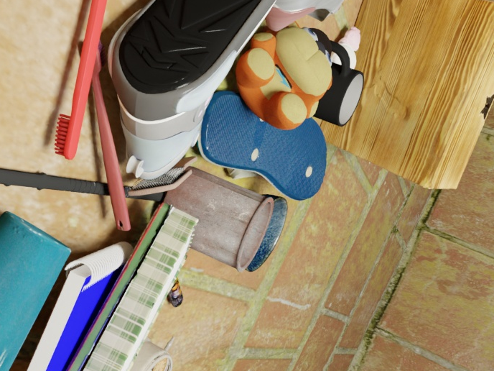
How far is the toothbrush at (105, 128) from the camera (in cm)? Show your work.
Edges: (97, 44), (128, 231)
Real size parallel to the image plane ~ 16.8 cm
Size in pixels = sqrt((128 - 97)**2 + (231 - 44)**2) = 190 px
Focal length ~ 660 px
Depth = focal length * real size / size in pixels = 660 * 16.8 / 190 = 58.4 cm
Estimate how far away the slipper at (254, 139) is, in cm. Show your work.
Edges: (201, 124), (326, 167)
Real size parallel to the image plane ~ 17.1 cm
Size in pixels = sqrt((326 - 201)**2 + (167 - 124)**2) = 132 px
Depth = focal length * real size / size in pixels = 660 * 17.1 / 132 = 85.5 cm
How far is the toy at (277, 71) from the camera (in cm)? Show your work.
Edges: (286, 27), (286, 129)
Real size parallel to the image plane ~ 12.0 cm
Size in pixels = 129 - 27 = 102 px
Depth = focal length * real size / size in pixels = 660 * 12.0 / 102 = 77.6 cm
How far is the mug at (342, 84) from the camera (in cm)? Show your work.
Edges: (336, 42), (340, 126)
Real size parallel to the image plane ~ 11.5 cm
Size in pixels = sqrt((340 - 336)**2 + (126 - 42)**2) = 84 px
Depth = focal length * real size / size in pixels = 660 * 11.5 / 84 = 90.4 cm
